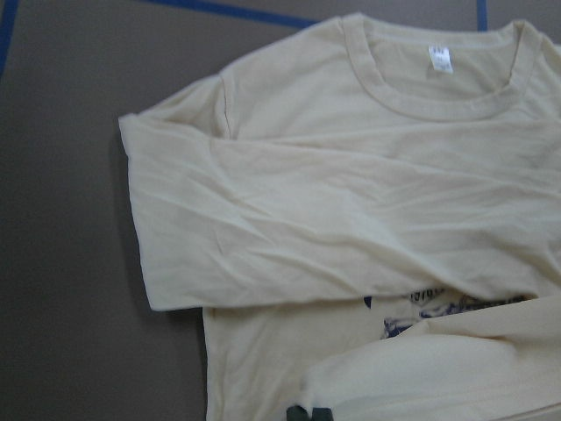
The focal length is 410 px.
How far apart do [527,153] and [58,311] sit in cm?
40.4

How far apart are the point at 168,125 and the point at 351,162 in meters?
0.148

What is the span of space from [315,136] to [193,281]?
152 mm

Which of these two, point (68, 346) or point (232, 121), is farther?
point (232, 121)

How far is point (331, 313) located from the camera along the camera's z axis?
1.038ft

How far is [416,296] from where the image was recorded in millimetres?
326

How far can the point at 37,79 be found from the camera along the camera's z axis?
31.3 centimetres

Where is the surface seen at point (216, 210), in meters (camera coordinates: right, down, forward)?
(-0.048, -0.002, 0.309)

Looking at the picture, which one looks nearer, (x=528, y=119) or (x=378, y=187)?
(x=378, y=187)

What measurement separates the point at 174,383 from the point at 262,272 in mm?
101

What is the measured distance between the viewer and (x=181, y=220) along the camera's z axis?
0.297m

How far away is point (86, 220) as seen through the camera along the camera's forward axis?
301mm

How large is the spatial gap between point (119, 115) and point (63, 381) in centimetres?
19.8

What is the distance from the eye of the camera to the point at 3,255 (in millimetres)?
289

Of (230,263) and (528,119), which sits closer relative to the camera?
(230,263)

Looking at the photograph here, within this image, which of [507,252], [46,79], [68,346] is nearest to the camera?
[68,346]

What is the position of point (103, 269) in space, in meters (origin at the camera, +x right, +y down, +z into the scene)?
(-0.129, 0.041, 0.297)

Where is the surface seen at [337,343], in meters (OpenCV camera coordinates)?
(0.043, 0.100, 0.313)

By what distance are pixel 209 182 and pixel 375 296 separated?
6.19 inches

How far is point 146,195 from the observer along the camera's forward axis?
0.960 ft

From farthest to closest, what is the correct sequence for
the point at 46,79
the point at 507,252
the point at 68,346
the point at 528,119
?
the point at 528,119
the point at 507,252
the point at 46,79
the point at 68,346

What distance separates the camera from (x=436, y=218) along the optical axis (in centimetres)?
33.9

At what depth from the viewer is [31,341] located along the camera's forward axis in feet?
0.927
